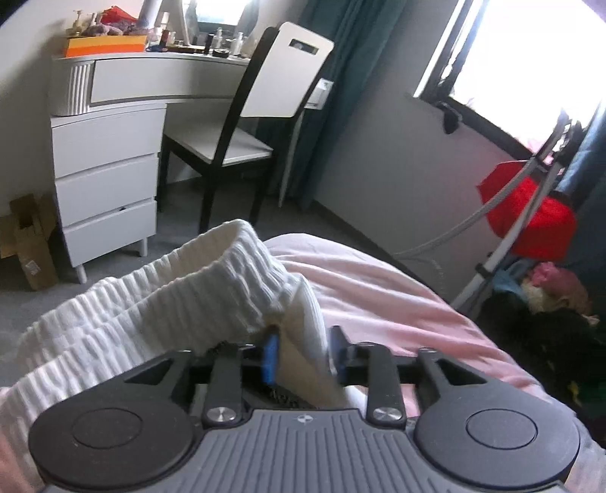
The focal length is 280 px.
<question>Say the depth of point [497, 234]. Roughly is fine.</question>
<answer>83 cm</answer>
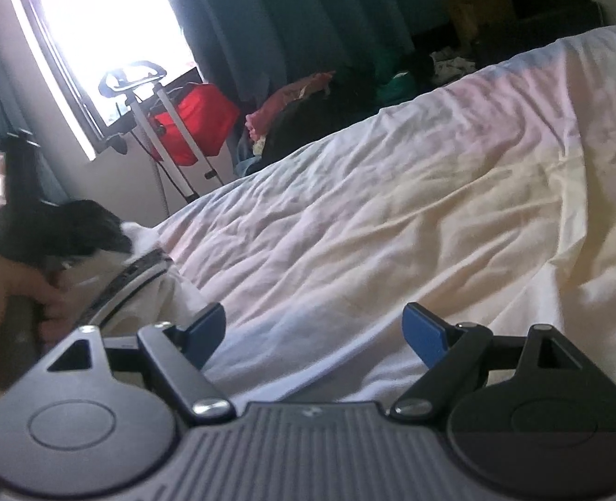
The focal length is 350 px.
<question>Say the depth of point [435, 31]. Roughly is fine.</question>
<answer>128 cm</answer>
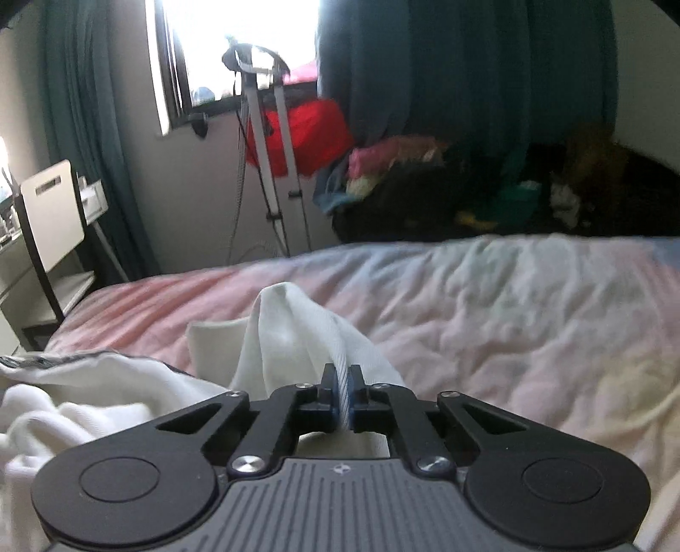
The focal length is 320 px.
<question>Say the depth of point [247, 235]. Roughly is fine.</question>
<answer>152 cm</answer>
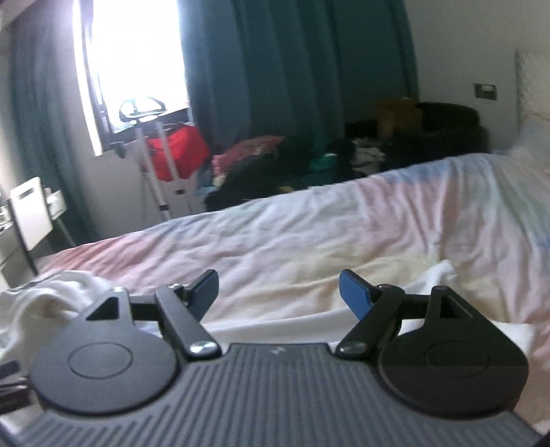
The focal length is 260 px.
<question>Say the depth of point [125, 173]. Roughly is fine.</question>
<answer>152 cm</answer>
